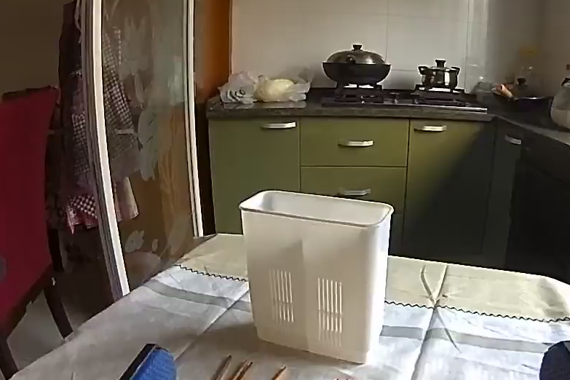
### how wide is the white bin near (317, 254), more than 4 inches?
yes

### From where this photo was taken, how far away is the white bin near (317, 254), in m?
0.419 meters

